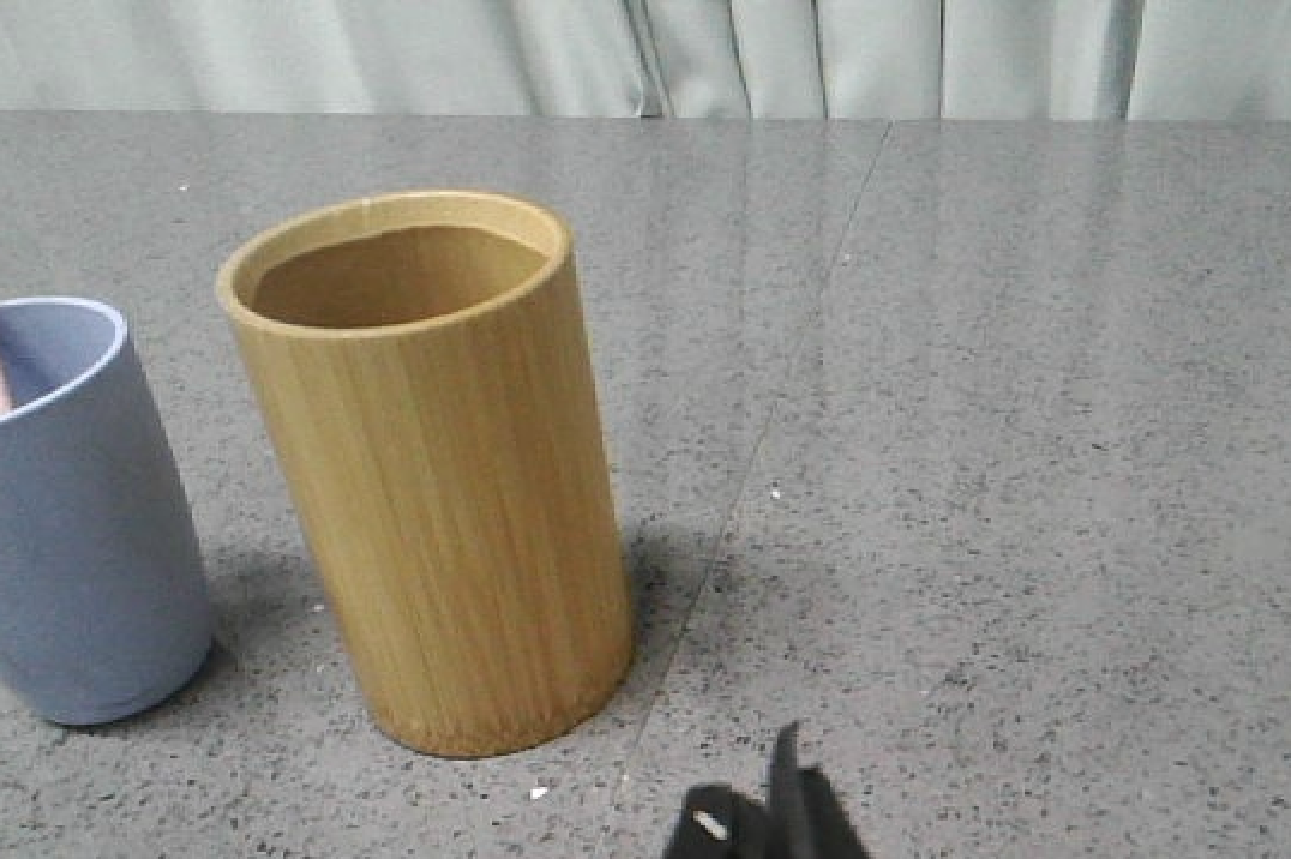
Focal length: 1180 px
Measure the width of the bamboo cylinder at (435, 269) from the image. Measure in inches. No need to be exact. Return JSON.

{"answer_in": 3}

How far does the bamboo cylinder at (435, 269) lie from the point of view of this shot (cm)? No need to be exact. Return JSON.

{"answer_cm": 32}

